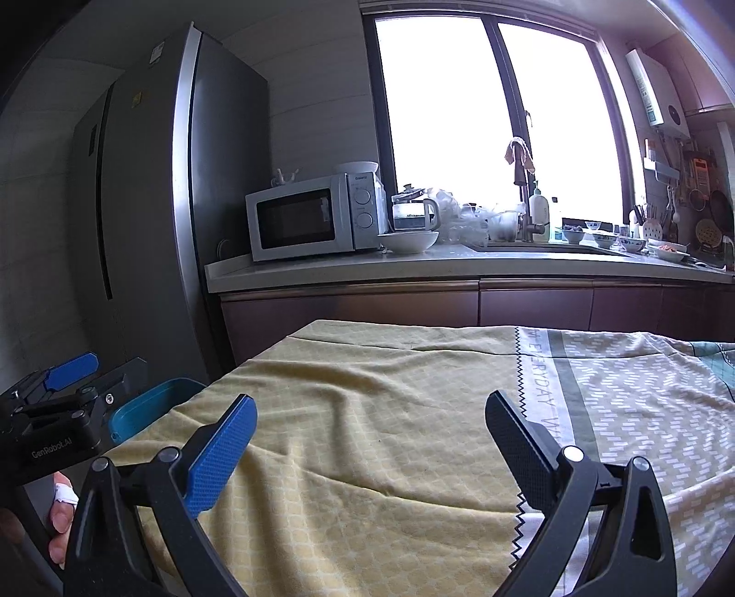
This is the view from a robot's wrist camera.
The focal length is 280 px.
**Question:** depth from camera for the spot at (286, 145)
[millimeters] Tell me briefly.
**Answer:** The spot at (286, 145) lies at roughly 1095 millimeters from the camera.

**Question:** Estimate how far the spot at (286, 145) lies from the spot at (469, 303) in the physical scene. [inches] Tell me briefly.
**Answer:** Measured point to point, the spot at (469, 303) and the spot at (286, 145) are 42.7 inches apart.

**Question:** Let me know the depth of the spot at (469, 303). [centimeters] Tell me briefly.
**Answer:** The estimated depth of the spot at (469, 303) from the camera is 64.7 centimeters.

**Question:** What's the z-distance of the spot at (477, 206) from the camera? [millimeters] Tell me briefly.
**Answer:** Along the camera's viewing axis, the spot at (477, 206) is 1069 millimeters out.

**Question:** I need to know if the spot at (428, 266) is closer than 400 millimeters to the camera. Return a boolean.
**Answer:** False

